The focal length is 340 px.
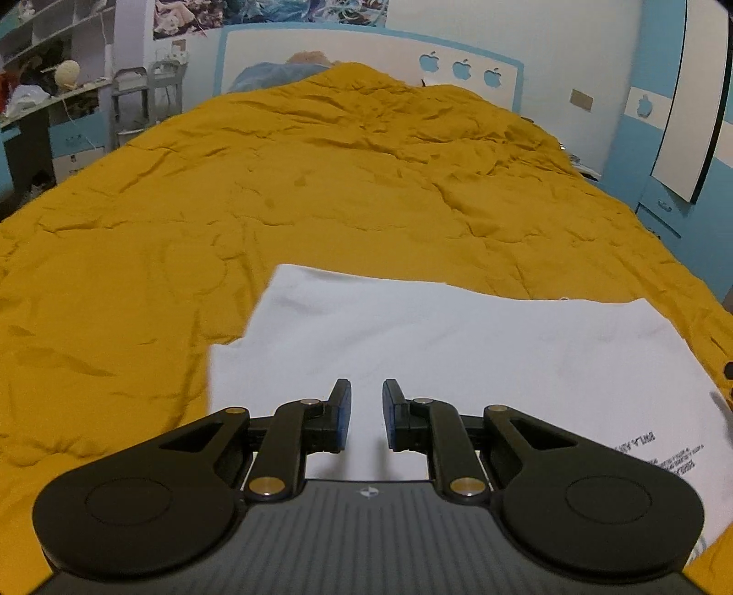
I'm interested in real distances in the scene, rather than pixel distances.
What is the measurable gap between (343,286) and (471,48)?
5.795ft

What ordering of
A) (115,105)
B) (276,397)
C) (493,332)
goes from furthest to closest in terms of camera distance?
(115,105)
(493,332)
(276,397)

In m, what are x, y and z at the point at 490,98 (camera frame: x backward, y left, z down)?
(-1.491, -0.655, -1.102)

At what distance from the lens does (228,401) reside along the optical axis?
0.203 meters

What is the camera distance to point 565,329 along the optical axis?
310 millimetres

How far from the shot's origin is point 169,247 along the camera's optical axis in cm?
33.4

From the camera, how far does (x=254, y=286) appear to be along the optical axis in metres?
0.305

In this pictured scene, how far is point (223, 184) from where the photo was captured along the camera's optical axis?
0.504m

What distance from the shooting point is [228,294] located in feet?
0.955

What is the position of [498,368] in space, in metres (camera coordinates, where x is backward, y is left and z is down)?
(-0.260, -0.106, 0.052)

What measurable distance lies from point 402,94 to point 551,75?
1103 mm

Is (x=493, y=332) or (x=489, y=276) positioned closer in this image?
(x=493, y=332)

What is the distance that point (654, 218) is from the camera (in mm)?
1385

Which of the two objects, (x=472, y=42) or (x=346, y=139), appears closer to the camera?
(x=346, y=139)

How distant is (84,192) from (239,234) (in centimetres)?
37.2

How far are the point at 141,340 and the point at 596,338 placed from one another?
0.433m

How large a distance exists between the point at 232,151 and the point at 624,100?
2.336 metres

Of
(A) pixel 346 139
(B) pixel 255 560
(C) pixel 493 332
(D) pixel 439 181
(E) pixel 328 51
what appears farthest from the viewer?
(E) pixel 328 51

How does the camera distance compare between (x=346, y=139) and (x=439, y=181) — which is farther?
(x=346, y=139)

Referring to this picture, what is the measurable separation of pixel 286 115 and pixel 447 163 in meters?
0.537

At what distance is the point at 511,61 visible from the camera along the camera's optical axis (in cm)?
136.1

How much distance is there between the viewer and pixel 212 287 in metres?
0.296

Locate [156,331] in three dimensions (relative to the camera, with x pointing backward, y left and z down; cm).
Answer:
(-24.0, 17.3, 2.1)
